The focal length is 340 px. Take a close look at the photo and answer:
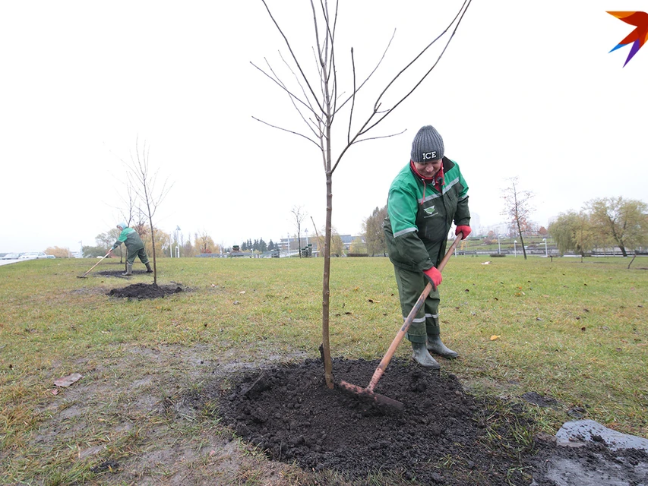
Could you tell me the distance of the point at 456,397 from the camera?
2.57 metres

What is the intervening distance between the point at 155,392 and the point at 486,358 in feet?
10.3

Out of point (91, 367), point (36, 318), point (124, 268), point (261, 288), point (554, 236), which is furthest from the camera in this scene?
point (554, 236)

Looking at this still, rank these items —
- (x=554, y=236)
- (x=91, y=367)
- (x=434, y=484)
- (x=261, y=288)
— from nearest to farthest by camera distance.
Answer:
(x=434, y=484) < (x=91, y=367) < (x=261, y=288) < (x=554, y=236)

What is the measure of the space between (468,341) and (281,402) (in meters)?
2.59

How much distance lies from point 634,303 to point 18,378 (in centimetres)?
921

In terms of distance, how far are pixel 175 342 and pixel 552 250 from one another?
3107 inches

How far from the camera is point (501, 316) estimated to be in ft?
17.5

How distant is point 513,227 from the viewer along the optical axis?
3744cm

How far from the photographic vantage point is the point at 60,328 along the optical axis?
463 cm

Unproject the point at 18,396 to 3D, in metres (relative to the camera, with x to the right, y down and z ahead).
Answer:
(-2.42, 1.21, 2.64)

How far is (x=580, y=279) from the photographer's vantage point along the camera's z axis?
36.3 feet

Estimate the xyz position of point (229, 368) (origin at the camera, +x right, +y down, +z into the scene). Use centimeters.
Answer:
(-91, 122, 328)

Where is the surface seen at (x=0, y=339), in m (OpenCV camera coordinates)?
(-3.99, 1.19, 4.09)

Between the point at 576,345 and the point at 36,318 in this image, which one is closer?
the point at 576,345

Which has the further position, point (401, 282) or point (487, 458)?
point (401, 282)

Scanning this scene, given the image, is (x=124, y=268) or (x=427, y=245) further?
(x=124, y=268)

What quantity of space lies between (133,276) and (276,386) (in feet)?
34.9

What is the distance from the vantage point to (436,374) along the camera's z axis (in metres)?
3.01

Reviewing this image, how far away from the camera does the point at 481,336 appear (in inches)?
170

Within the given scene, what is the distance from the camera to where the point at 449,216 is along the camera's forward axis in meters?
3.40

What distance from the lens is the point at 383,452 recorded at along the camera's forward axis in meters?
1.99

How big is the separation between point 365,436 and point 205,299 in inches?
213
